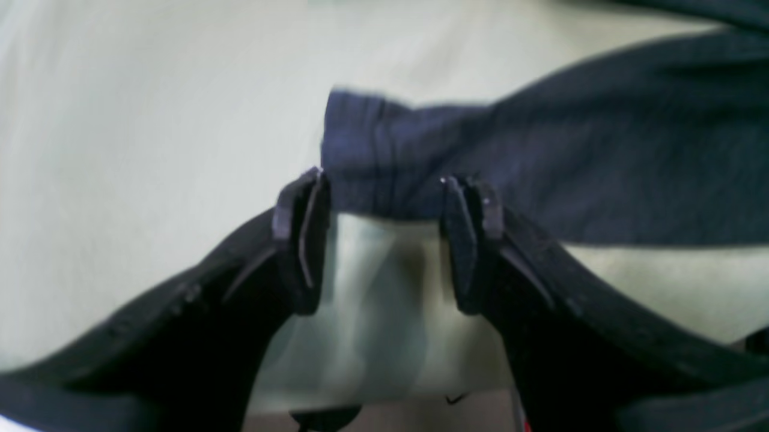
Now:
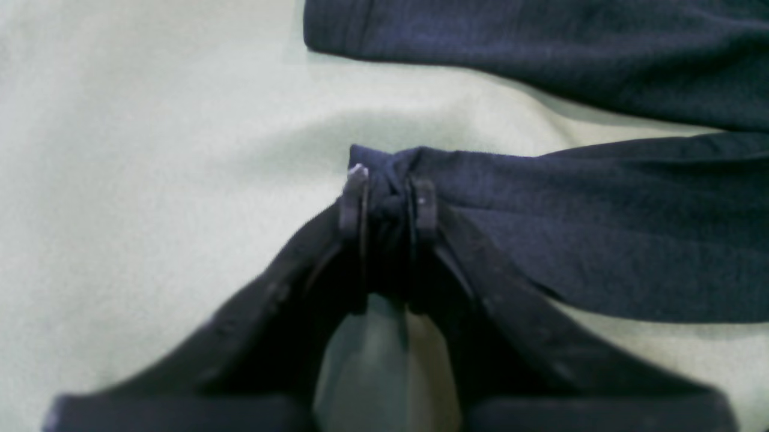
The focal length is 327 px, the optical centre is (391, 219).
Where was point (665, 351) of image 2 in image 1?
[681, 279]
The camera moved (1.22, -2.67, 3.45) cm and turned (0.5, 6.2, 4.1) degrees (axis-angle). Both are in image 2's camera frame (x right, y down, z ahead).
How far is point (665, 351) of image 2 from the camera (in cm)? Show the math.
Match in image 1: (681, 279)
Lens distortion: small
With the camera's turn undone = (681, 279) rotated by (-0.5, -6.2, -4.1) degrees = (627, 259)
Parallax in y = 259 - 351 = -92 px
Pixels from centre = 259 - 219 = 40 px
Depth = (focal length · move down - pixels from centre · move ahead) / parallax = (327 · (-2.67) - 40 · 3.45) / (-92) = (-873.09 - 138) / (-92) = -1011.09 / (-92) = 11.0 cm
